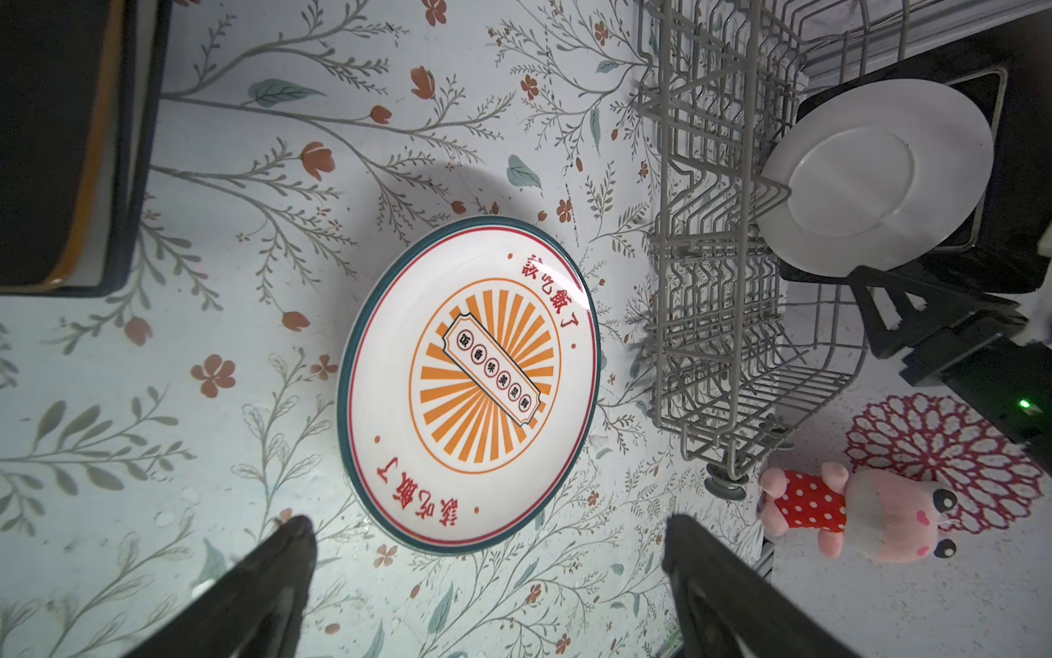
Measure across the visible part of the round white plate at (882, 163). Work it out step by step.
True size ~ 15.9 cm
Edges: (834, 98), (914, 257)
Size in the image = sqrt((914 - 834)**2 + (257 - 98)**2) = 178 px
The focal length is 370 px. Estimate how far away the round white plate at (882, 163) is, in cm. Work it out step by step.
Distance from the camera = focal length * true size / size in the image = 370 * 15.9 / 178 = 33.1 cm
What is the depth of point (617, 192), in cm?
29.7
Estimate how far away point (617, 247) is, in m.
0.30
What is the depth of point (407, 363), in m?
0.19
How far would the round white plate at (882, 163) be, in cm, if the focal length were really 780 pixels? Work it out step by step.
Distance from the camera = focal length * true size / size in the image = 780 * 15.9 / 178 = 69.7 cm
